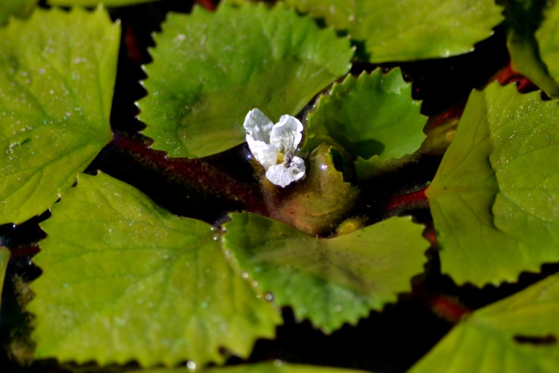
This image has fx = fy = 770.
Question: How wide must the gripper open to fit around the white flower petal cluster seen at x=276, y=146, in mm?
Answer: about 11 millimeters

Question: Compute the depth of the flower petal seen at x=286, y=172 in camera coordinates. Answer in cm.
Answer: about 15 centimeters

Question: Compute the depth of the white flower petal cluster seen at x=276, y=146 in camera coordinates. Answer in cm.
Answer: about 15 centimeters

